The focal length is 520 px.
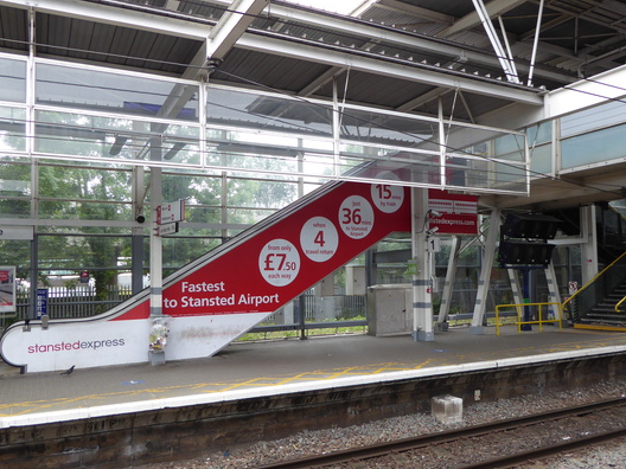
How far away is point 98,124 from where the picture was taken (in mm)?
8940

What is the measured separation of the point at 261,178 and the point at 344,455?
8531mm

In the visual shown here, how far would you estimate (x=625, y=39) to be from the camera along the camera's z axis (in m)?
16.3

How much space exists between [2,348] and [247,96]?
21.6 ft

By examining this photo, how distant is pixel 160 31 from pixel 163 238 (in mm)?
5311

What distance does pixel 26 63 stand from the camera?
8256 millimetres

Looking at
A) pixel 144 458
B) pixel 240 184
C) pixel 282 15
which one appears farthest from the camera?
pixel 240 184

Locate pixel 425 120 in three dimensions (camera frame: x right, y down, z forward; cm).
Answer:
(249, -254, 1156)

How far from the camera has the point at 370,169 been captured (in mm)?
10922

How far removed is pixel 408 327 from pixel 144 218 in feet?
27.6

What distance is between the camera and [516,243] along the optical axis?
1613cm

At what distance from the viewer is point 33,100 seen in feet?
26.8

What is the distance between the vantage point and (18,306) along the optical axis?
11.8 meters

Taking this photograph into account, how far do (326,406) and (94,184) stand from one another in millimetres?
7891

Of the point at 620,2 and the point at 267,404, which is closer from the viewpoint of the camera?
the point at 267,404

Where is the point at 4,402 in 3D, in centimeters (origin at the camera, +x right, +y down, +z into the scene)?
(-465, 253, 780)

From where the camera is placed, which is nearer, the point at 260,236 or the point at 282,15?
the point at 282,15

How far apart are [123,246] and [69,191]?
1.80 meters

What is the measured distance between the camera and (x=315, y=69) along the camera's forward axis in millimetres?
10650

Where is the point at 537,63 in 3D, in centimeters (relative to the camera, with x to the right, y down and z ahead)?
(689, -524, 1593)

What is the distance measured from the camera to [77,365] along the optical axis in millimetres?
10413

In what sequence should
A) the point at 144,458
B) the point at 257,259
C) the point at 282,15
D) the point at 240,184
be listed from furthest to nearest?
1. the point at 240,184
2. the point at 257,259
3. the point at 282,15
4. the point at 144,458

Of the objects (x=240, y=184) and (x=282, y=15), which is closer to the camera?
(x=282, y=15)
